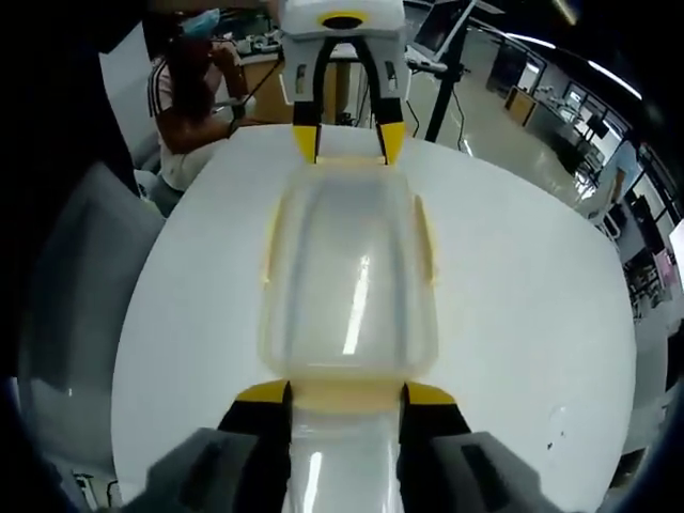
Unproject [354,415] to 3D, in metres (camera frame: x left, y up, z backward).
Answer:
(-0.009, -0.125, -0.171)

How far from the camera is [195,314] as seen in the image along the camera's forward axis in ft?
0.656

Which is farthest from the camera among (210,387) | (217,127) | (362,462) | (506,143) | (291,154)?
(506,143)

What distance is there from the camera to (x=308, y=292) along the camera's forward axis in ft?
0.597

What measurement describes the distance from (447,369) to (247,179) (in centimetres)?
35.0

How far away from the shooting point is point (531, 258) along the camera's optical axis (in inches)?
10.08

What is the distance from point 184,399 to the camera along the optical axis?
160 mm

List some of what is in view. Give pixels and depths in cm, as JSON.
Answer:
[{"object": "container", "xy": [347, 273], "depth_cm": 18.6}]

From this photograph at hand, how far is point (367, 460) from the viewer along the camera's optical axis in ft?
0.495

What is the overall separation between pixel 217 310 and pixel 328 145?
29.7cm

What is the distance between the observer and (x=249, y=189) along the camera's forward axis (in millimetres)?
277

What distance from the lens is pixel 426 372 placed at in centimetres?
18.9

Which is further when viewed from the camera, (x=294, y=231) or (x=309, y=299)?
(x=294, y=231)

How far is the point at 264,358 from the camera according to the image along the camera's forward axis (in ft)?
0.615

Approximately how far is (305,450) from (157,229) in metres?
0.374

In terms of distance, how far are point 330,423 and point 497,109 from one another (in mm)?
5105

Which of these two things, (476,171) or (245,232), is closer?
(245,232)

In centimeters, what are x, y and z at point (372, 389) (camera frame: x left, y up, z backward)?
(-1.6, -6.4, -11.2)
